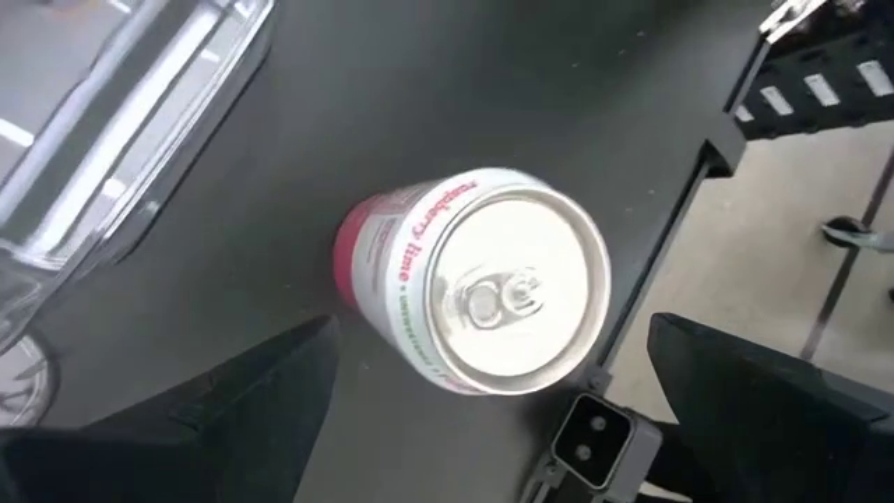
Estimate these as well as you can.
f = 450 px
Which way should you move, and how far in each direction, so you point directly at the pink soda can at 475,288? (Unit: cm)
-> 0.4 centimetres left; 1.0 centimetres up
